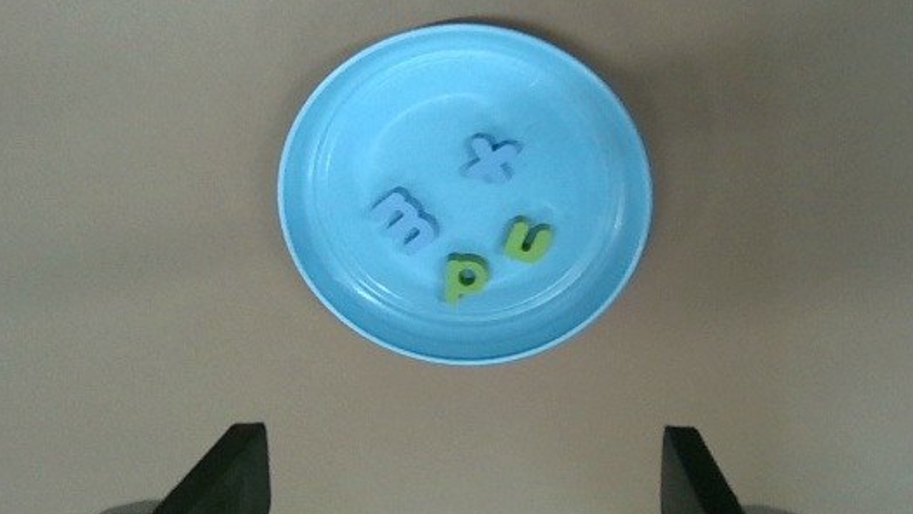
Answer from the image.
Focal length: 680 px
**What would you say the width of the blue plate at column 464, row 184 is, in millimeters? Just the number.**
197

**How far is the blue plate at column 464, row 184 from where the picture was taken, in millimeters? Just the number.**
379

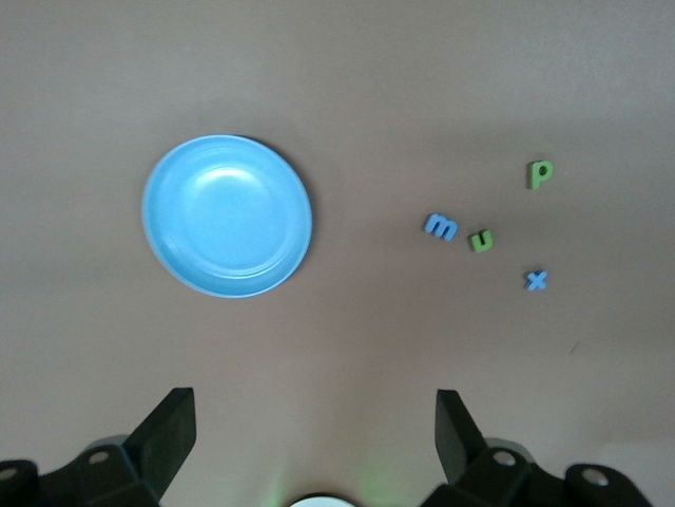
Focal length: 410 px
**How far is the blue plate at column 228, row 211 from where the picture was taken, in millimeters? Just the number.**
503

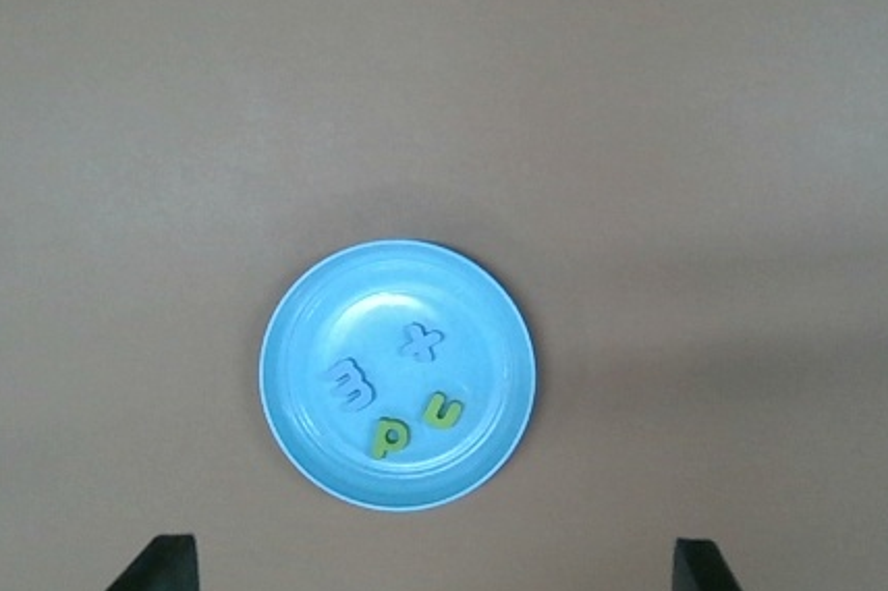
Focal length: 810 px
**How far is the blue plate at column 399, row 353 from where the picture was taken, in millimeters? Just the number.**
599

